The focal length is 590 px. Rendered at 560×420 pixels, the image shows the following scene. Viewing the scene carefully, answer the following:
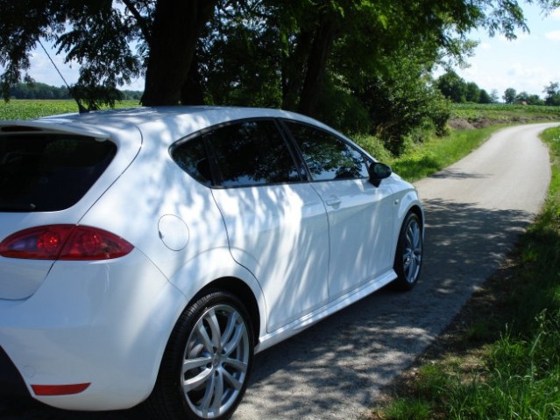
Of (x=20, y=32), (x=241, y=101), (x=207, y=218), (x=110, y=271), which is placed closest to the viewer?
(x=110, y=271)

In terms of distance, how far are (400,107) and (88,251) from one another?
79.6ft

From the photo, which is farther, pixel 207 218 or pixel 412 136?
pixel 412 136

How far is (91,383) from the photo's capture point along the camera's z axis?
268cm

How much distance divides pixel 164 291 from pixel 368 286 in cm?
246

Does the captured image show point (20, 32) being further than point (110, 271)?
Yes

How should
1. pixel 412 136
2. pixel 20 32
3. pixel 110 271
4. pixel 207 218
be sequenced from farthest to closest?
pixel 412 136 → pixel 20 32 → pixel 207 218 → pixel 110 271

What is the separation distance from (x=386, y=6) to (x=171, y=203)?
644 cm

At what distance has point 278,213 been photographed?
376 cm

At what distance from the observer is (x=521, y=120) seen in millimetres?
72250

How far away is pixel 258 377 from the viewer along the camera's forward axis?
400 cm

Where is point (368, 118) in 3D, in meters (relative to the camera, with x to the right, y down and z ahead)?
(2.64, -2.73, 17.62)

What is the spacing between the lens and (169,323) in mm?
2859

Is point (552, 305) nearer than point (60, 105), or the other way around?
point (552, 305)

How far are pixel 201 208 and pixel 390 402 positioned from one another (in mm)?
1631

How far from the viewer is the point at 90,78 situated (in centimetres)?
1021

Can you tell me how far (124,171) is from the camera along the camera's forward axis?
2.95m

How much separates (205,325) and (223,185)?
0.83 meters

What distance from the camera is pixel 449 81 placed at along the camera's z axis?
30.1m

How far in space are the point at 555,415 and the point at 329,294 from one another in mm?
1739

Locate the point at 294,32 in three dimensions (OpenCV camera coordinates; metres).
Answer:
(0.22, -2.63, 8.75)

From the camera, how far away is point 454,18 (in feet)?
34.8

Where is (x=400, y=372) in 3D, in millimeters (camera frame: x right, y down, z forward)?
(812, 1100, 4000)
